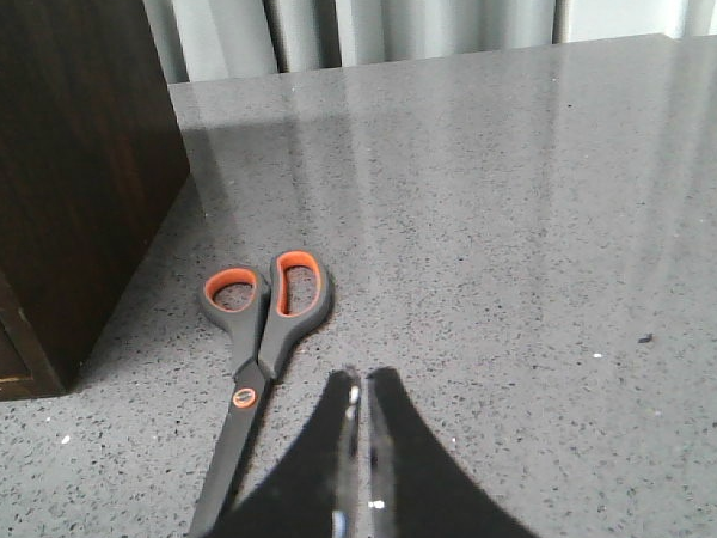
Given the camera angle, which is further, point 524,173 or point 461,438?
point 524,173

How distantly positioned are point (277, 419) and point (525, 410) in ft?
0.368

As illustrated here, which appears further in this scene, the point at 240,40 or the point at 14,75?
the point at 240,40

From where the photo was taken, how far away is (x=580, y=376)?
0.903 feet

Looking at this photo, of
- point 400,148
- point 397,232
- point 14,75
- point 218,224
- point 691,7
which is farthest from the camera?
point 691,7

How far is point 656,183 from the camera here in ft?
1.340

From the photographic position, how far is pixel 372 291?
34.5cm

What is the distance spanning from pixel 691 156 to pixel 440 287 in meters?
0.242

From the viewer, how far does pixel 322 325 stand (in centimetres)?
32.4

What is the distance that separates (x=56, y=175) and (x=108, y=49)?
0.106 m

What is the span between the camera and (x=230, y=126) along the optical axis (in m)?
0.580

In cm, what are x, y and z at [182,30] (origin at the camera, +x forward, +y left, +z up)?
(67.1, 20.2, 27.4)

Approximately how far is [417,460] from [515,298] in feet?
0.847

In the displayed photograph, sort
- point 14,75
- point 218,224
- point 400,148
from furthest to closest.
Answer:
point 400,148 → point 218,224 → point 14,75

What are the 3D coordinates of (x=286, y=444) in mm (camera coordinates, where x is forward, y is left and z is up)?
(262, 32, -77)

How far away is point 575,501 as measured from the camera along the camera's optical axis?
0.227 metres

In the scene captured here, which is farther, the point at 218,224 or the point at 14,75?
the point at 218,224

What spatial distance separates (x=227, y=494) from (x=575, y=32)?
25.41 inches

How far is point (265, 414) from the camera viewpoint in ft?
0.909

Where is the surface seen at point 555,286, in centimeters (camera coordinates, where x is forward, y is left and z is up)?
(32.9, -11.1, -1.0)

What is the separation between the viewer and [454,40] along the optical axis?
69.0cm

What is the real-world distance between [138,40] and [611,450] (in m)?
0.378

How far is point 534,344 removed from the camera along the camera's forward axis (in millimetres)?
295
